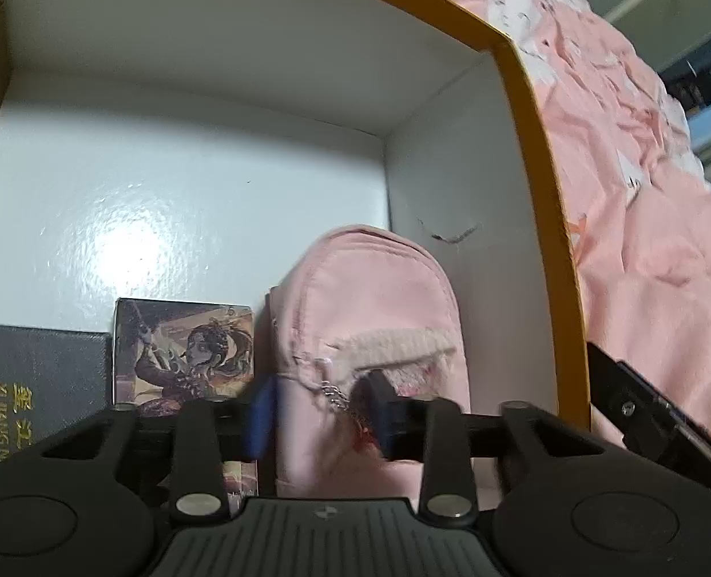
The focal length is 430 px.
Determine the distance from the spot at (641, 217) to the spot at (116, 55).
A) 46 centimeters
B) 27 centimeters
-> A
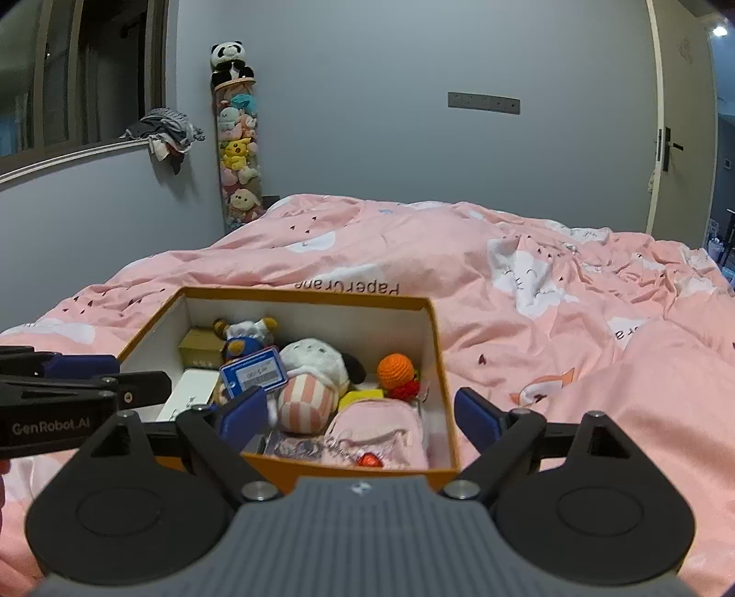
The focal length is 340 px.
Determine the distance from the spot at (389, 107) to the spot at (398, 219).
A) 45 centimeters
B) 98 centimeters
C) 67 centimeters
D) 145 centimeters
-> D
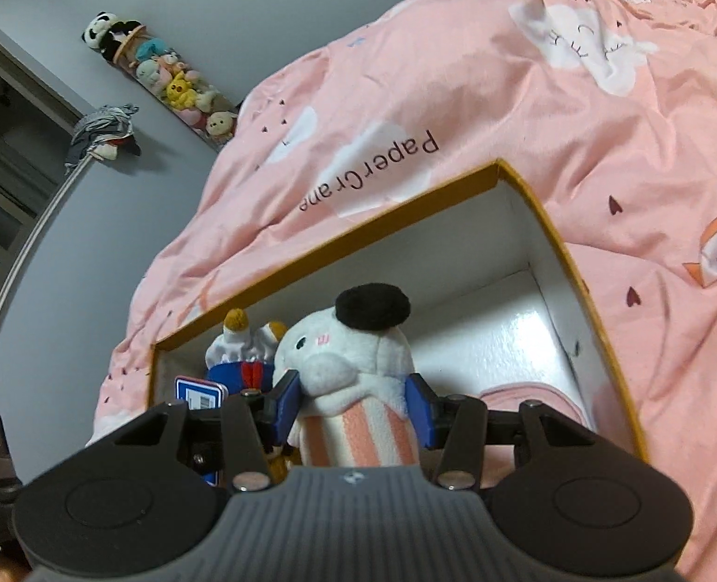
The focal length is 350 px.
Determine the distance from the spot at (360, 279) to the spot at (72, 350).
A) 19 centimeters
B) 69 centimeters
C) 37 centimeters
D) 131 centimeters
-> D
